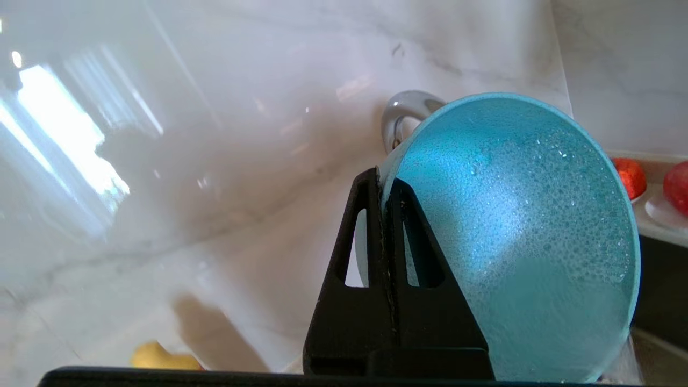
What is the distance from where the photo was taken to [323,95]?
368 mm

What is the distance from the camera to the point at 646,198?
0.503 m

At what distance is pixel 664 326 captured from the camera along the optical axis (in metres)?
0.537

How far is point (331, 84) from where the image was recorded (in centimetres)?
36.9

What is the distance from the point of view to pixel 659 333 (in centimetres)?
54.3

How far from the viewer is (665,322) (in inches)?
21.05

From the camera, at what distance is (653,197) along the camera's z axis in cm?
49.7
